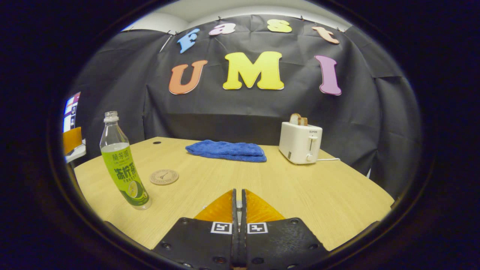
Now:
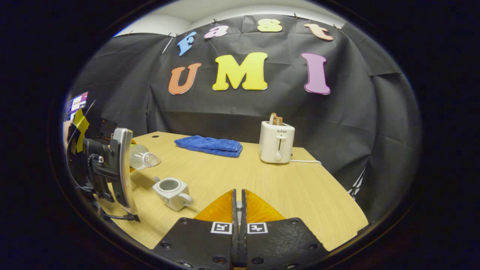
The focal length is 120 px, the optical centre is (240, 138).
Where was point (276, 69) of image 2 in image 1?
[290, 70]
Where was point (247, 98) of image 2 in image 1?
[262, 98]
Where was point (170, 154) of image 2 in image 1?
[186, 163]
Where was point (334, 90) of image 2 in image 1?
[344, 91]
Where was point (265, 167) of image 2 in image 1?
[296, 169]
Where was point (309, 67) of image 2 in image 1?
[323, 69]
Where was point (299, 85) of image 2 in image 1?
[314, 86]
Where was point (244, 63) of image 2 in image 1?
[258, 62]
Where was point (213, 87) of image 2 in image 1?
[224, 86]
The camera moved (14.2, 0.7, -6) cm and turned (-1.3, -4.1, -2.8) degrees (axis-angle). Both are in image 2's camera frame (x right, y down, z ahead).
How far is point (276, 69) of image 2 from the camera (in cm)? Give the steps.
Match in image 1: (290, 70)
Lens distortion: too large to triangulate
Depth ≈ 55.2 cm
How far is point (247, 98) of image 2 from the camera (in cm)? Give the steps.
Match in image 1: (262, 98)
Lens distortion: too large to triangulate
Depth ≈ 64.8 cm
